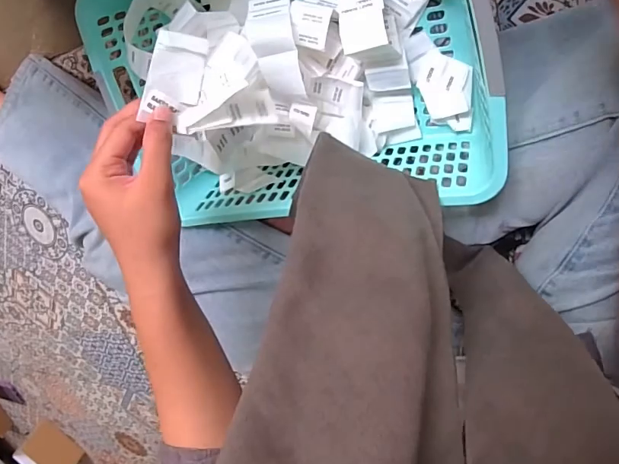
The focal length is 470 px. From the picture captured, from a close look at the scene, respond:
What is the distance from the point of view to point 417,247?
25.0cm

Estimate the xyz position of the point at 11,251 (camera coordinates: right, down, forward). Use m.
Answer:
(-0.553, 0.011, 0.747)

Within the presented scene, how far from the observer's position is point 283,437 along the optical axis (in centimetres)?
16.5

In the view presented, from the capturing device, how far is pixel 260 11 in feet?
1.172

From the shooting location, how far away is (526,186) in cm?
32.9

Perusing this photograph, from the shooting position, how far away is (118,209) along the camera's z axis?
26.0 centimetres

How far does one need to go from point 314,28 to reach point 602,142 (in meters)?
0.226

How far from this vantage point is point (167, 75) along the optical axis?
28.3cm

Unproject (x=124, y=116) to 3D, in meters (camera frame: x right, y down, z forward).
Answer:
(-0.116, -0.078, 0.278)

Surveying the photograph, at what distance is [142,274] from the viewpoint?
276 millimetres

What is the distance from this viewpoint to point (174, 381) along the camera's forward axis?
293 millimetres

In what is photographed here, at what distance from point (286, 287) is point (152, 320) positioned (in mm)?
112

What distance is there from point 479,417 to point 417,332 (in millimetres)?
52

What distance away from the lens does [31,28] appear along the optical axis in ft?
1.590

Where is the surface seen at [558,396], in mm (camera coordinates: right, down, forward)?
(112, 69, 178)

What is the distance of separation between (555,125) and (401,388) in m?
0.216
